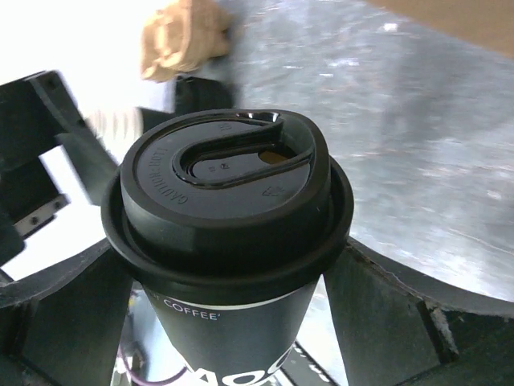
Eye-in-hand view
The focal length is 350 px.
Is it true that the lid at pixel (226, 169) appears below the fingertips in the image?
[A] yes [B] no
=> [B] no
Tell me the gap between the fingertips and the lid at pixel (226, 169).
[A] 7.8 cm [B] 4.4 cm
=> [B] 4.4 cm
